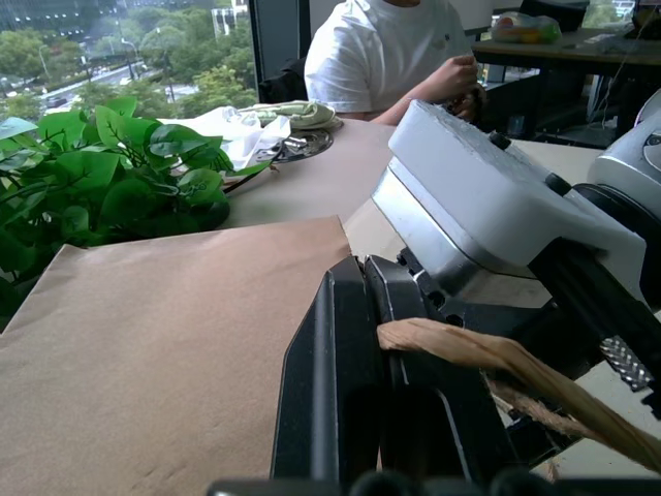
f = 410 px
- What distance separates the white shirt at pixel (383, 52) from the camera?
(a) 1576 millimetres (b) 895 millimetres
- (b) 895 millimetres
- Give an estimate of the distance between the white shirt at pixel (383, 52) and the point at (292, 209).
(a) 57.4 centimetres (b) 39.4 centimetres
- (a) 57.4 centimetres
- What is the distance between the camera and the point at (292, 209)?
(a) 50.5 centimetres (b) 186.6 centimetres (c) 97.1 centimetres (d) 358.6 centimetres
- (a) 50.5 centimetres
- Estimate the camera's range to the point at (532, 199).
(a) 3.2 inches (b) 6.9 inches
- (a) 3.2 inches
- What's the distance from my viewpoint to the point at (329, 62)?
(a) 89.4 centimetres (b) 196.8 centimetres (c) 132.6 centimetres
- (a) 89.4 centimetres
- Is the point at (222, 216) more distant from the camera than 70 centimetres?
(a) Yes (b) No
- (b) No
